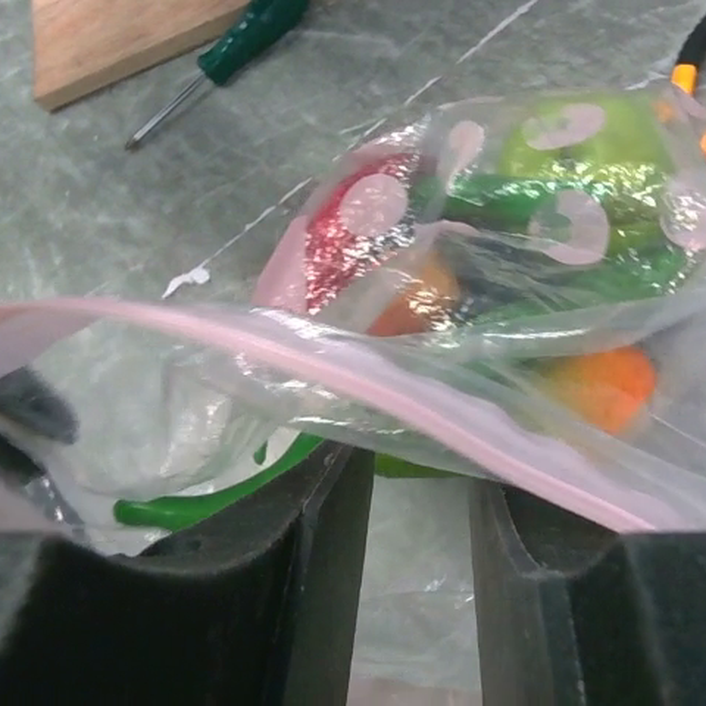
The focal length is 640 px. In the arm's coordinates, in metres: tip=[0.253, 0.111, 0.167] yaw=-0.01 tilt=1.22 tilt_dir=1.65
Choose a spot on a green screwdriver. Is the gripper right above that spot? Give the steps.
Green screwdriver: at (236, 52)
Where the gripper would land: (516, 503)
Offset right in the picture ≈ -0.170 m
Offset up in the picture ≈ 0.290 m
Picture right, in the arm's axes = (cos(yaw), sin(yaw)) = (cos(-0.01), sin(-0.01)) = (1.000, -0.010)
Picture up, in the arm's axes = (-sin(yaw), cos(yaw)) = (0.010, 1.000)
Move = offset right × picture right + offset up × picture up = -0.170 × (1.000, -0.010) + 0.290 × (0.010, 1.000) = (-0.167, 0.292) m
New position = tip + move = (0.253, 0.111) + (-0.167, 0.292) = (0.086, 0.403) m
Distance to move = √((-0.167)² + 0.292²) = 0.336 m
Lined up (within 0.02 m)? 0.336 ≥ 0.02, so no
